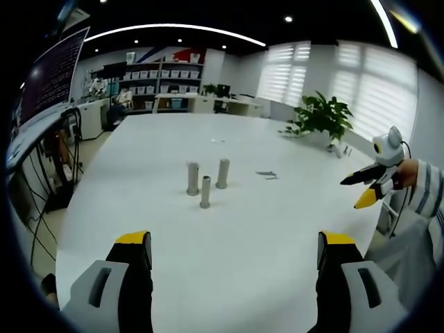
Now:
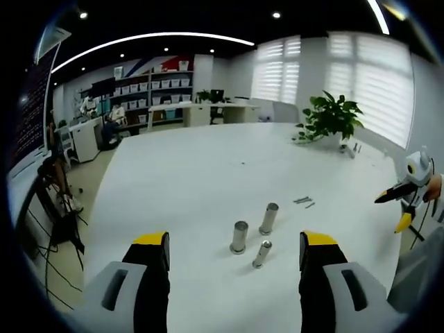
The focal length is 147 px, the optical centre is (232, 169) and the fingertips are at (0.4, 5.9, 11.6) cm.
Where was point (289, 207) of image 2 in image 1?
[251, 176]
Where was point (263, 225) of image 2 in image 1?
[219, 180]
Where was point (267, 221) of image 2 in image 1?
[221, 175]
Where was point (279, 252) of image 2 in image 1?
[224, 203]
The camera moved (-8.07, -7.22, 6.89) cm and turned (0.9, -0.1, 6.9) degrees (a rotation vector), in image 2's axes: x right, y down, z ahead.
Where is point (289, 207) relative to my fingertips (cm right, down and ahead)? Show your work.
Match in image 1: (251, 176)
Lens distortion: too large to triangulate
Depth by eye ~ 32.1 cm
Right of the camera ~ 13.6 cm
Down from the camera ~ 9.1 cm
From the fingertips = (right, down, depth) - fingertips = (13.6, 9.1, 32.1) - (0.4, 5.9, 11.6) = (13.2, 3.2, 20.5) cm
Between the fingers? no
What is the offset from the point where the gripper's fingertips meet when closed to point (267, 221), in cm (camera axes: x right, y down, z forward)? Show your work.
Match in image 1: (221, 175)
Lens distortion: small
Corrected for the turn = (221, 175) rotated by (-0.9, 0.1, -6.9) degrees = (222, 179)
Disparity in x = 222 - 267 = -45 px
Pixels from centre = 222 - 232 = -10 px
Depth = (focal length * move right - pixels from centre * move ahead) / disparity = (147 * (-8.07) - (-10) * 6.89) / (-45) = (-1186.29 - (-68.9)) / (-45) = -1117.39 / (-45) = 24.8 cm
Right of the camera ~ 6.4 cm
Down from the camera ~ 9.4 cm
From the fingertips = (right, down, depth) - fingertips = (6.4, 9.4, 24.8) - (0.4, 5.9, 11.6) = (6.0, 3.5, 13.2) cm
Between the fingers? no
